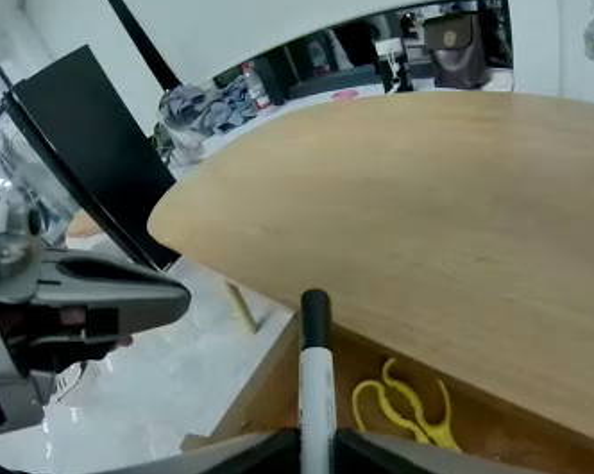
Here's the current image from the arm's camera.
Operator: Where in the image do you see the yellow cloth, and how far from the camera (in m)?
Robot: no yellow cloth in this image
Operator: Is a marker visible?
Robot: yes
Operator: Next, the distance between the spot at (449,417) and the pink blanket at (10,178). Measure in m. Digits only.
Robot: no pink blanket visible
